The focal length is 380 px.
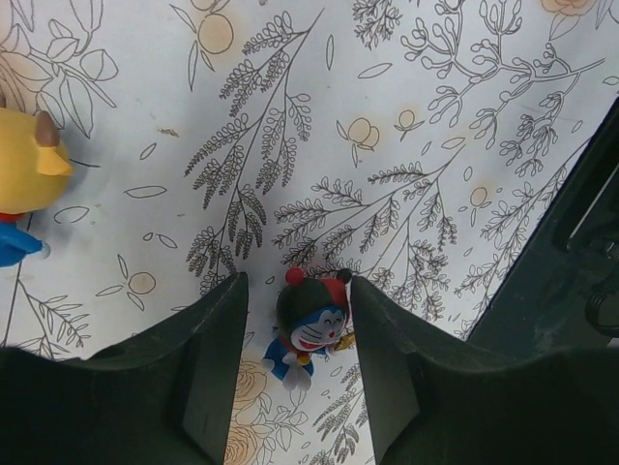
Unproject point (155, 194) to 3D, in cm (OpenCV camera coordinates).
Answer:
(-5.0, -1.4, 12.9)

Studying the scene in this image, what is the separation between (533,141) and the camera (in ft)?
0.563

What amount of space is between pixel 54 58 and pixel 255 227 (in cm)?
8.0

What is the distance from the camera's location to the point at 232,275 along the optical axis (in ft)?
0.457

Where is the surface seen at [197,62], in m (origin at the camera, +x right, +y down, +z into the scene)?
(-0.033, -0.054, 0.119)

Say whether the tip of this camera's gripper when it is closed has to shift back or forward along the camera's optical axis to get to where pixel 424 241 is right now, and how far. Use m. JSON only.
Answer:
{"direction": "forward", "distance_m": 0.023}

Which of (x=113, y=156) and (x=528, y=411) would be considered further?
(x=113, y=156)

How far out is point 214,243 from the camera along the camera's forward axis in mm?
142

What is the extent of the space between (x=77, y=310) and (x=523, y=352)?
0.239 metres

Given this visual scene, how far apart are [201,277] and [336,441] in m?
0.126

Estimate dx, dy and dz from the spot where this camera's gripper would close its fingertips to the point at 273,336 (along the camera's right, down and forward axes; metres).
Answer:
(-0.011, 0.026, 0.017)

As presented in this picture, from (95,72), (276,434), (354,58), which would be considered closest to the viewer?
(95,72)

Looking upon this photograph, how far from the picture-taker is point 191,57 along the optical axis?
0.386 ft

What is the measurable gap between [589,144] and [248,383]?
0.199 metres

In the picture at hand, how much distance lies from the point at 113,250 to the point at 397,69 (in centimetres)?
12.1

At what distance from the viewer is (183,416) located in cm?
7.1

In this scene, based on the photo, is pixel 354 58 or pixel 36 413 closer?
pixel 36 413

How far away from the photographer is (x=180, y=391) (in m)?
0.070

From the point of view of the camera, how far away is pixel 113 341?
0.472 feet

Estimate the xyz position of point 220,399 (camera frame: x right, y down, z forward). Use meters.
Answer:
(-0.022, 0.044, 0.103)

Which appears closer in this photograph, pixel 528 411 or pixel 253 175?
pixel 528 411

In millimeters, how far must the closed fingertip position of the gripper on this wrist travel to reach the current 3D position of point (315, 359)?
50

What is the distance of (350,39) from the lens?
13.0 centimetres

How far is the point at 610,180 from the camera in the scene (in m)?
0.193

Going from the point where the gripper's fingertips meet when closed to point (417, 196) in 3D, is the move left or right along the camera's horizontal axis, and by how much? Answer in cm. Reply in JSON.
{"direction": "right", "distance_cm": 5.1}

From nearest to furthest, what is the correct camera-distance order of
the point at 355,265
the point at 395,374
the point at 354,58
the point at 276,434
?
1. the point at 395,374
2. the point at 354,58
3. the point at 355,265
4. the point at 276,434

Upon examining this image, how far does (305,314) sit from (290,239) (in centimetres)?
3.1
